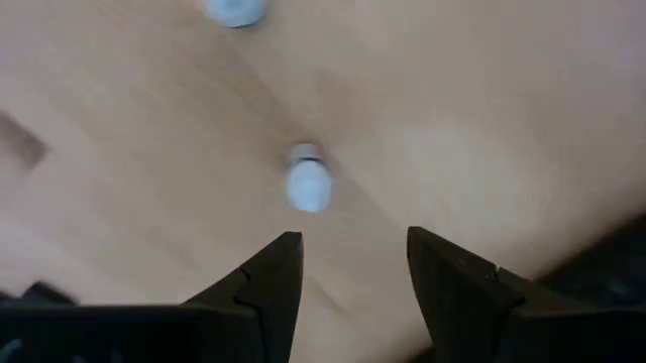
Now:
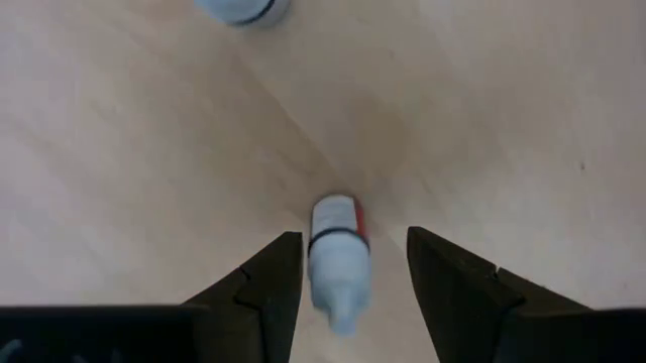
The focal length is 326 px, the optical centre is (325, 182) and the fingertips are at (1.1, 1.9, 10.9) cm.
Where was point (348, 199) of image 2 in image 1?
[316, 146]
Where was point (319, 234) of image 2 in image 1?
[296, 163]
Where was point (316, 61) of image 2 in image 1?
[288, 50]
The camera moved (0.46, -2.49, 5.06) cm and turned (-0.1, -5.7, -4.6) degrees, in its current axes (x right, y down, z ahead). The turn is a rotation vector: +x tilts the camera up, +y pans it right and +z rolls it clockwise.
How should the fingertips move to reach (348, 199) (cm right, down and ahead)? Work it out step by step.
Match in image 1: (316, 146)
Lens distortion: small
Without the rotation = (316, 146) rotated by (0.1, 5.7, 4.6) degrees = (351, 146)
Parallax in y = 146 - 199 = -53 px
Pixels from centre = 146 - 182 = -36 px
Depth = (focal length · move down - pixels from centre · move ahead) / parallax = (326 · (-2.49) - (-36) · 5.06) / (-53) = (-811.74 - (-182.16)) / (-53) = -629.58 / (-53) = 11.9 cm
Right of the camera = (x - centre x) · depth / focal length = (348 - 325) · 11.9 / 326 = 0.8 cm
Down from the camera = (y - centre y) · depth / focal length = (199 - 182) · 11.9 / 326 = 0.6 cm
From the fingertips = (right, down, depth) - fingertips = (0.8, 0.6, 11.9) - (1.1, 1.9, 10.9) = (-0.3, -1.3, 1.0) cm
Between the fingers? maybe
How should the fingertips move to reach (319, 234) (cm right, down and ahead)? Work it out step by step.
Match in image 1: (296, 163)
Lens distortion: small
Without the rotation = (296, 163) rotated by (0.1, 5.7, 4.6) degrees = (330, 162)
Parallax in y = 162 - 234 = -72 px
Pixels from centre = 162 - 182 = -20 px
Depth = (focal length · move down - pixels from centre · move ahead) / parallax = (326 · (-2.49) - (-20) · 5.06) / (-72) = (-811.74 - (-101.2)) / (-72) = -710.54 / (-72) = 9.9 cm
Right of the camera = (x - centre x) · depth / focal length = (319 - 325) · 9.9 / 326 = -0.2 cm
Down from the camera = (y - centre y) · depth / focal length = (234 - 182) · 9.9 / 326 = 1.6 cm
From the fingertips = (right, down, depth) - fingertips = (-0.2, 1.6, 9.9) - (1.1, 1.9, 10.9) = (-1.3, -0.3, -1.0) cm
Between the fingers? yes
